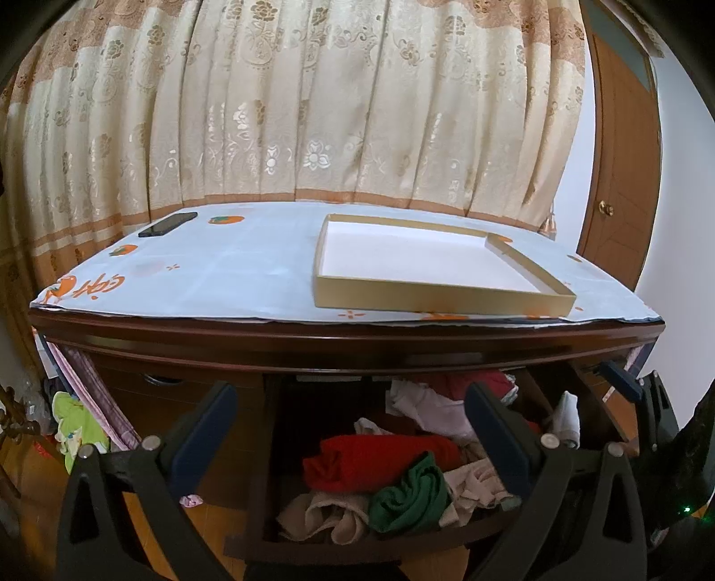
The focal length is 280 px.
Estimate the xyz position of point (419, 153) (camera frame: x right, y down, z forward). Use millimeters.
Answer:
(193, -421, 655)

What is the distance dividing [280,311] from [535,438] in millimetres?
203

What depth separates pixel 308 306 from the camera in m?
0.24

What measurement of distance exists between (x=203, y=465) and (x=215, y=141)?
0.76 meters

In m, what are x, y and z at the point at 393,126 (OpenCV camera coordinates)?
(0.115, -0.471, 0.602)

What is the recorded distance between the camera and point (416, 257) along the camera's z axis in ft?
1.21

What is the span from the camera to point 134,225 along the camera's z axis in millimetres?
583

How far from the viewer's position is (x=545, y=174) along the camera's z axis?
2.111 ft

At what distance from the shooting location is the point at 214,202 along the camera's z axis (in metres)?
0.67

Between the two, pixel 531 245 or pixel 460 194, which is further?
pixel 460 194

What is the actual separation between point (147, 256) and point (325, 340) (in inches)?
12.68

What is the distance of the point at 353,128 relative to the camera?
60.0cm

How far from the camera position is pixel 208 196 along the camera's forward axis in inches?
25.71

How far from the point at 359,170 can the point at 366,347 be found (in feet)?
1.95

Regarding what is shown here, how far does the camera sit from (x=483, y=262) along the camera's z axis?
391 millimetres

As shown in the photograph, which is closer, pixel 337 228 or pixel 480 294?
pixel 480 294

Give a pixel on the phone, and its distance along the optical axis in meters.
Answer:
(168,224), 0.472 meters

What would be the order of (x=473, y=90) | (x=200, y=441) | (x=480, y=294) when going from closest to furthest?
(x=200, y=441) < (x=480, y=294) < (x=473, y=90)
